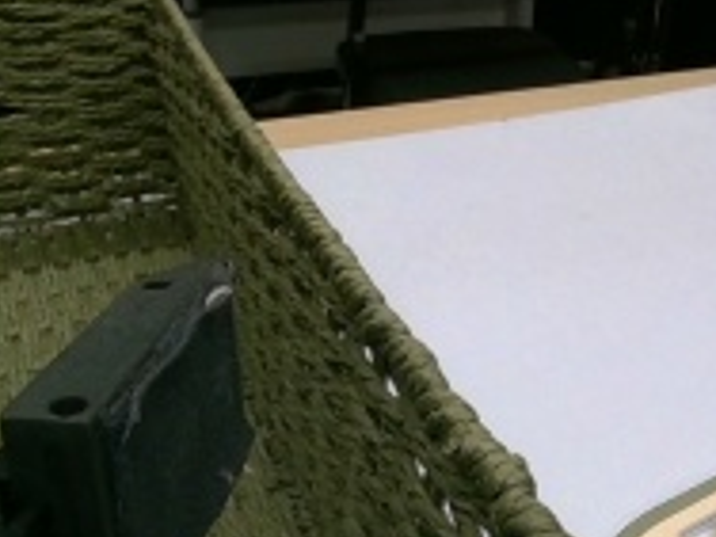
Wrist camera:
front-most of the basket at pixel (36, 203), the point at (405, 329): The point at (405, 329)
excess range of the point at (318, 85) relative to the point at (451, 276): 166.0 cm
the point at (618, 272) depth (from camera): 39.8 cm
